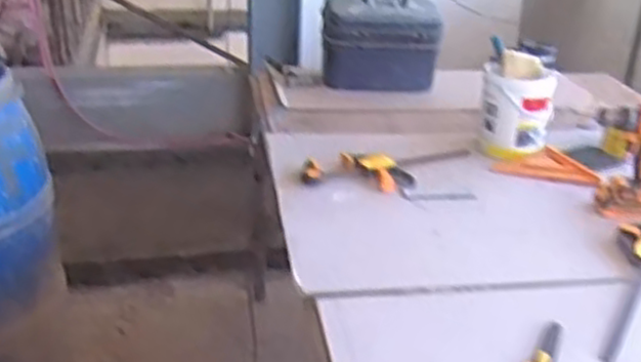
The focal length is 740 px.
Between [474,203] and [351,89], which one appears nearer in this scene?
[474,203]

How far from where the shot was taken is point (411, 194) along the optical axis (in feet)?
5.19

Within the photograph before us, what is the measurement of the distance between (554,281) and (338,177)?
52.0 centimetres

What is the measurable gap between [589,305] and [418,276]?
0.970 ft

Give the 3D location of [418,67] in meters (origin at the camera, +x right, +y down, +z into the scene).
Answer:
(0.290, -0.337, 2.186)

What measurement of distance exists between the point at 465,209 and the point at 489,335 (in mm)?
426

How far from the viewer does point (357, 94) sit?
7.244 feet

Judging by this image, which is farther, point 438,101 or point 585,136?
point 438,101

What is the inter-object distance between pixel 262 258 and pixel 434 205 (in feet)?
3.96

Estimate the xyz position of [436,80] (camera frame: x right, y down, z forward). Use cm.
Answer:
(35.6, -30.7, 225.4)

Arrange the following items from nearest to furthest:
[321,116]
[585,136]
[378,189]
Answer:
[378,189], [585,136], [321,116]

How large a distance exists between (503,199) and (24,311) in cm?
130.7

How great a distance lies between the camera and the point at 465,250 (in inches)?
55.30

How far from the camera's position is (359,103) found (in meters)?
2.16

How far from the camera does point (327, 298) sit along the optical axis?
123.9 centimetres

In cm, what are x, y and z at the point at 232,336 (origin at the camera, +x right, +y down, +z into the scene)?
(-28.3, 50.7, 244.4)

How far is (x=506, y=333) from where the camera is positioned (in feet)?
3.81

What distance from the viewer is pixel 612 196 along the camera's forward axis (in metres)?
1.53

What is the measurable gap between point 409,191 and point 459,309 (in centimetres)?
41.2

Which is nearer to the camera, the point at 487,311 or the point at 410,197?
the point at 487,311

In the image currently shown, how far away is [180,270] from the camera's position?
2777 mm

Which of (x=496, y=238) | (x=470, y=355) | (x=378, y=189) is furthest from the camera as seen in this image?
(x=378, y=189)

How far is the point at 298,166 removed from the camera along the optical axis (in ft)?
5.42
